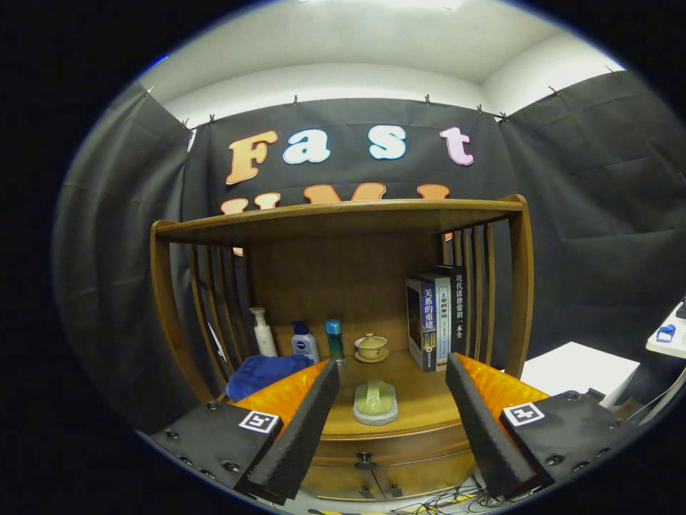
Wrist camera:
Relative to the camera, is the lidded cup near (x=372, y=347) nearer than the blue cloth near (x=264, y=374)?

Nope

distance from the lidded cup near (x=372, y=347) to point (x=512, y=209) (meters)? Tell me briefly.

About 0.469 metres.

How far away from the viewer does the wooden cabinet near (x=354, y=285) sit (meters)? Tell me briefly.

Close to 0.641 metres.

